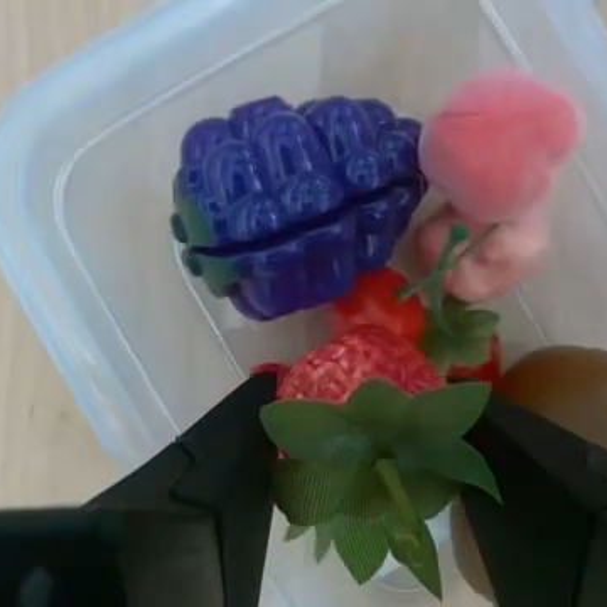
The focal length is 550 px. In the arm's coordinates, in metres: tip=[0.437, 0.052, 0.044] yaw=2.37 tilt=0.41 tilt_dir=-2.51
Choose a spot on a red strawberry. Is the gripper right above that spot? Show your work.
Red strawberry: pixel (368, 354)
Spot straight below the gripper: (371, 403)
Offset right in the picture ≈ -0.003 m
Offset up in the picture ≈ 0.011 m
Picture right, in the arm's axes = (cos(yaw), sin(yaw)) = (cos(2.37), sin(2.37)) = (-0.717, 0.697)
Picture up, in the arm's axes = (-sin(yaw), cos(yaw)) = (-0.697, -0.717)
Move = offset right * picture right + offset up * picture up = -0.003 * (-0.717, 0.697) + 0.011 * (-0.697, -0.717) = (-0.006, -0.010) m
Goal = tip + move = (0.437, 0.052) + (-0.006, -0.010) = (0.431, 0.042) m
Distance to move = sqrt((-0.006)^2 + (-0.010)^2) = 0.012 m
Lined up (within 0.02 m)? 0.012 < 0.02, so yes
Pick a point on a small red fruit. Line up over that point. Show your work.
Small red fruit: pixel (371, 306)
Spot straight below the gripper: (371, 403)
Offset right in the picture ≈ 0.003 m
Offset up in the picture ≈ 0.021 m
Picture right, in the arm's axes = (cos(yaw), sin(yaw)) = (cos(2.37), sin(2.37)) = (-0.717, 0.697)
Picture up, in the arm's axes = (-sin(yaw), cos(yaw)) = (-0.697, -0.717)
Move = offset right * picture right + offset up * picture up = 0.003 * (-0.717, 0.697) + 0.021 * (-0.697, -0.717) = (-0.017, -0.013) m
Goal = tip + move = (0.437, 0.052) + (-0.017, -0.013) = (0.420, 0.039) m
Distance to move = sqrt((-0.017)^2 + (-0.013)^2) = 0.021 m
Lined up to begin with (within 0.02 m)? 0.021 >= 0.02, so no
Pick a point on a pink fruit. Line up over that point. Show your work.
Pink fruit: pixel (503, 132)
Spot straight below the gripper: (371, 403)
Offset right in the picture ≈ 0.025 m
Offset up in the picture ≈ 0.054 m
Picture right, in the arm's axes = (cos(yaw), sin(yaw)) = (cos(2.37), sin(2.37)) = (-0.717, 0.697)
Picture up, in the arm's axes = (-sin(yaw), cos(yaw)) = (-0.697, -0.717)
Move = offset right * picture right + offset up * picture up = 0.025 * (-0.717, 0.697) + 0.054 * (-0.697, -0.717) = (-0.056, -0.021) m
Goal = tip + move = (0.437, 0.052) + (-0.056, -0.021) = (0.381, 0.031) m
Distance to move = sqrt((-0.056)^2 + (-0.021)^2) = 0.060 m
Lined up to begin with (within 0.02 m)? 0.060 >= 0.02, so no
